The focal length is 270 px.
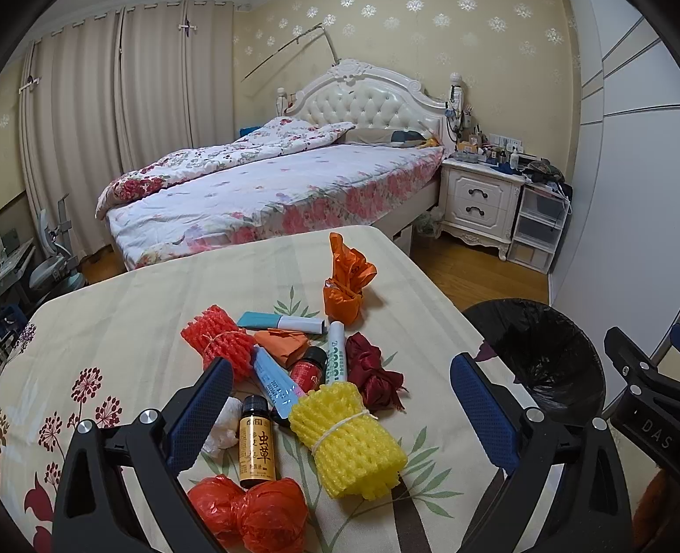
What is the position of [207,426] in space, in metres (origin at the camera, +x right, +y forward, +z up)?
(-0.047, 0.075, -0.052)

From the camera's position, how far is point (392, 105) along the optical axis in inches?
70.12

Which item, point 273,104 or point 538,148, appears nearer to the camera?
point 538,148

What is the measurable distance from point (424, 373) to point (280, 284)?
0.202 m

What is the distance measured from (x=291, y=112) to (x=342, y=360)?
284.1 centimetres

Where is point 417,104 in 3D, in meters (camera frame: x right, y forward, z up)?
(0.588, 1.677, 1.315)

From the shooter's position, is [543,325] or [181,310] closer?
[181,310]

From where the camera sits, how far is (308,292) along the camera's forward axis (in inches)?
12.32

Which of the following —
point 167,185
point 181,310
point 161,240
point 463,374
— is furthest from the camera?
point 167,185

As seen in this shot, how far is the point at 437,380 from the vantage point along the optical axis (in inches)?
7.96

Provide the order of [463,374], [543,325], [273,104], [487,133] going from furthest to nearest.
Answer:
[273,104] > [487,133] > [543,325] > [463,374]

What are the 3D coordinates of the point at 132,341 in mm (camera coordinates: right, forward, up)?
(-247, 243, -75)

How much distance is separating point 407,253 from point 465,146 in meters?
0.921

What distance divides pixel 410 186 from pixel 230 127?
2521 mm

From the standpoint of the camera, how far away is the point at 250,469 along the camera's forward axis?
0.126m

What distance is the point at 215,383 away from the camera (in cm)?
8.7

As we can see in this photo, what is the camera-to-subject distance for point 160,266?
0.380 metres

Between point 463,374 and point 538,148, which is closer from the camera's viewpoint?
point 463,374

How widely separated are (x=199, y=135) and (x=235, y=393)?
3049mm

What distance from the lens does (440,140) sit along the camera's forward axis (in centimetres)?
169.8

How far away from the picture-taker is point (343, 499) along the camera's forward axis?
127mm

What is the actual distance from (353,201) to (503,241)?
1138mm

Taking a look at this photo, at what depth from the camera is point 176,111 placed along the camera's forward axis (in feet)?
6.516
